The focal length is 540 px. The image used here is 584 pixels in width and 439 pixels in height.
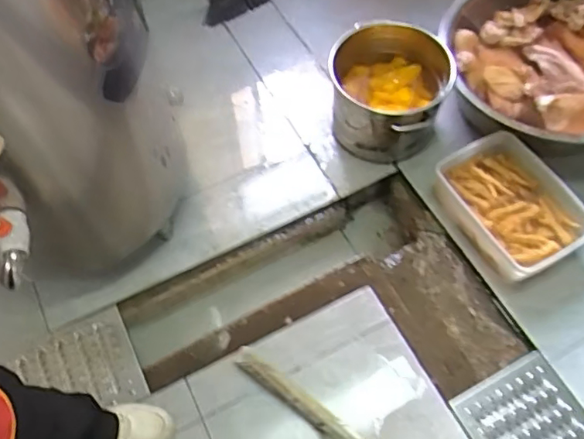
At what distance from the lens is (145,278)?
1391mm

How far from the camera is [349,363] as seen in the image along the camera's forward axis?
1.256 metres

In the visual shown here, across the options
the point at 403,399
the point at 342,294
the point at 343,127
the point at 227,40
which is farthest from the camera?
the point at 227,40

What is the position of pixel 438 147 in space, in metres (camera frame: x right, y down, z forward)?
(0.410, -0.202, 1.531)

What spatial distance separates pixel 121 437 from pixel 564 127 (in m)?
1.315

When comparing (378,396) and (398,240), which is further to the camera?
(398,240)

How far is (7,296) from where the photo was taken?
124.6 centimetres

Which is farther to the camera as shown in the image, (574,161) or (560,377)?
(574,161)

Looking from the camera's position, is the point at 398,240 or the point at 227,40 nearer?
the point at 398,240

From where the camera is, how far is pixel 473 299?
4.505 feet

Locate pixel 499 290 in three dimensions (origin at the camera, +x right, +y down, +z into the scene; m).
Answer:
(0.526, 0.181, 1.386)

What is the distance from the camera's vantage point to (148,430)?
1147 millimetres

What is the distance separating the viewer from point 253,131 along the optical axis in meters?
1.644

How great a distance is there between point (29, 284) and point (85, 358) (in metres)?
0.221

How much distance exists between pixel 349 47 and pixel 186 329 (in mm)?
895

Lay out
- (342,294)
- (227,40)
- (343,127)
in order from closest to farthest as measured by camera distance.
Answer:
(342,294), (343,127), (227,40)

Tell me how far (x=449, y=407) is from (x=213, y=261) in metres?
0.665

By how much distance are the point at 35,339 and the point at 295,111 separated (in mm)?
945

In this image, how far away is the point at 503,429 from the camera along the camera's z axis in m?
1.198

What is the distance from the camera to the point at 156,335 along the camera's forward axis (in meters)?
1.388

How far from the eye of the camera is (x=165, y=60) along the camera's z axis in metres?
1.645

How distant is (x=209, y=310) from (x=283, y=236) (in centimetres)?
27.6

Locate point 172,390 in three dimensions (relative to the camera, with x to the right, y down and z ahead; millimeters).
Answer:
(-274, 391, 1240)
